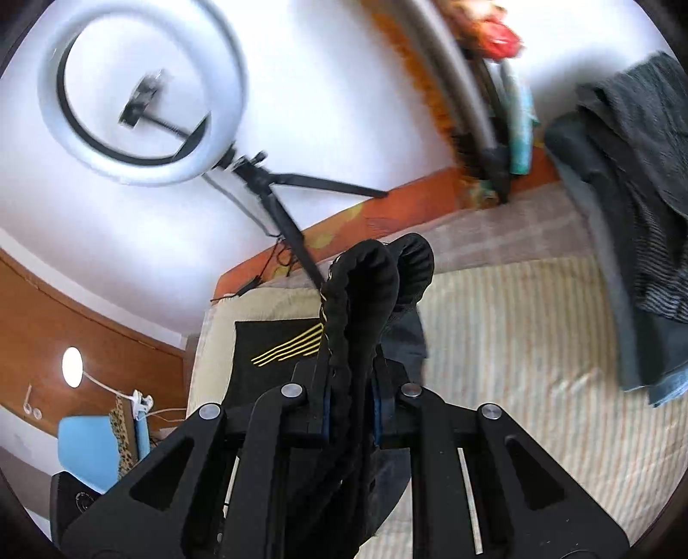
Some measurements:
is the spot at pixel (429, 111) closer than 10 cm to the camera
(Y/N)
N

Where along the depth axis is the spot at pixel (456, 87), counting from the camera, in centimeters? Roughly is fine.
16

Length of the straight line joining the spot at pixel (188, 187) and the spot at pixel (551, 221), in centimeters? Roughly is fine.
49

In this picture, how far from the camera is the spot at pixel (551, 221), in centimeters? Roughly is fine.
19

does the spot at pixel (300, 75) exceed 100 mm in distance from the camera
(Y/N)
Y

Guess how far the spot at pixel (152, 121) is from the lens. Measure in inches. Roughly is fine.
9

